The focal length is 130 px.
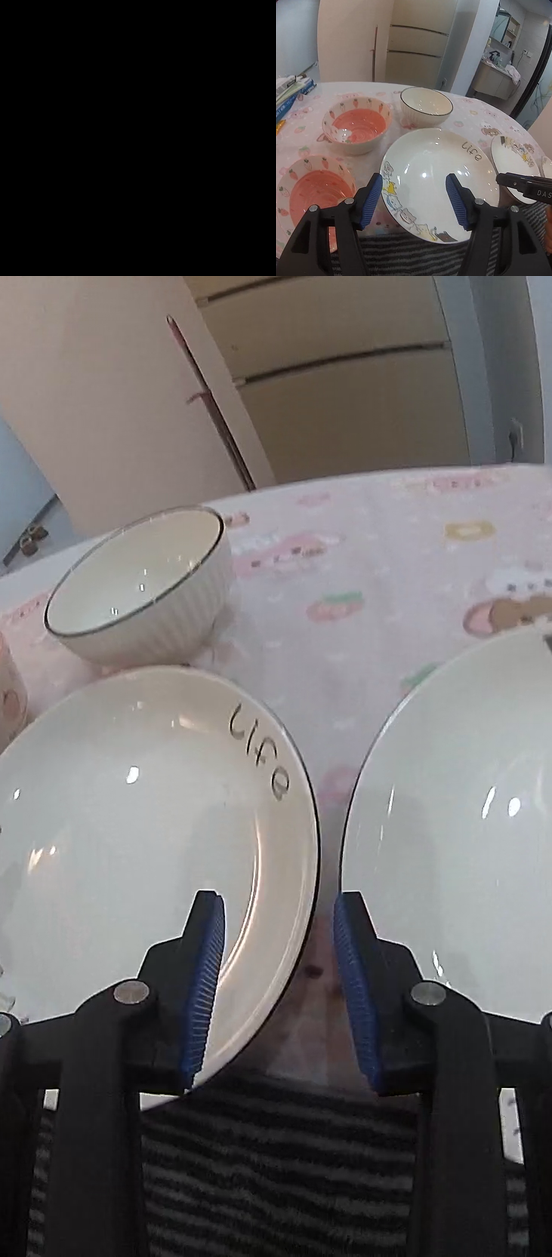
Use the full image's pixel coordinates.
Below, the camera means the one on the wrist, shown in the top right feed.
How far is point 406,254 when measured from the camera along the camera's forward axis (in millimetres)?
107

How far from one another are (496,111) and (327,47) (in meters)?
1.811

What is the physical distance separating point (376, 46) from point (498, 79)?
1527 mm

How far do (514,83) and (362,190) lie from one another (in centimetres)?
211.3

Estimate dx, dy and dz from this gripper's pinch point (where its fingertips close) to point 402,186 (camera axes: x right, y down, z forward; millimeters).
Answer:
(-17, 37, 63)

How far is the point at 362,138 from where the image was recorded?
0.234m

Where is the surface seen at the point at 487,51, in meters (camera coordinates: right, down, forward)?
(1.084, -1.288, 1.379)

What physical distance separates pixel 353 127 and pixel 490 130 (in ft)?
1.238

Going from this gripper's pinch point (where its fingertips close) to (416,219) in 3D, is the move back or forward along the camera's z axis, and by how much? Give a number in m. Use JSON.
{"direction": "forward", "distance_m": 0.024}

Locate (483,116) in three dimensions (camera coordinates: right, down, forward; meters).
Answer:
(0.241, -0.077, 0.405)

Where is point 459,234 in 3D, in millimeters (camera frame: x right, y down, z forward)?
(63, 131, 134)

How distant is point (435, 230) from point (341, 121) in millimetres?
246

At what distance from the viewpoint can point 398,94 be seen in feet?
1.264

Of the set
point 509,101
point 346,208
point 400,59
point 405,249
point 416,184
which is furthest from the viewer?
point 509,101

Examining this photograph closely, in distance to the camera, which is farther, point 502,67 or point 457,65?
point 502,67

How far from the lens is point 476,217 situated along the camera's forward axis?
0.061m

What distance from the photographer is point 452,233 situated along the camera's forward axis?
5.39 inches

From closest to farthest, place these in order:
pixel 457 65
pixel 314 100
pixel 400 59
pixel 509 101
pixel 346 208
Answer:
pixel 346 208 → pixel 314 100 → pixel 400 59 → pixel 457 65 → pixel 509 101

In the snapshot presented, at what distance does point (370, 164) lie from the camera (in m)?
0.208

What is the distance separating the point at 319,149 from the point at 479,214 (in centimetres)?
26.2

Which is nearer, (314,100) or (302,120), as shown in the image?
(302,120)

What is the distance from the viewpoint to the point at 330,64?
1217mm

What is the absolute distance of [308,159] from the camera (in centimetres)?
12.8

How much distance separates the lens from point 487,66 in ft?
3.914

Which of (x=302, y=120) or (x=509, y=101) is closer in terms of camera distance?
(x=302, y=120)

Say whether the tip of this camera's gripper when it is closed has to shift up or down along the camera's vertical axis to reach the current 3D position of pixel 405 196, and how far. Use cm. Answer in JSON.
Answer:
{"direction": "down", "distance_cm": 4.9}

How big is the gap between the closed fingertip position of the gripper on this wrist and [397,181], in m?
0.073
